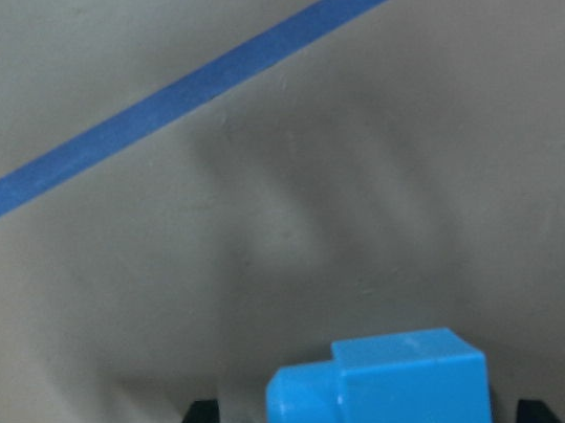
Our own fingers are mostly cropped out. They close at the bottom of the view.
> The blue block at column 398, row 406: offset from the fingertips, in the hand frame, in inches? Format: JSON Use signs: + is right and up and forward.
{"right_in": 0.2, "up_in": 0.7, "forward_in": -1.4}
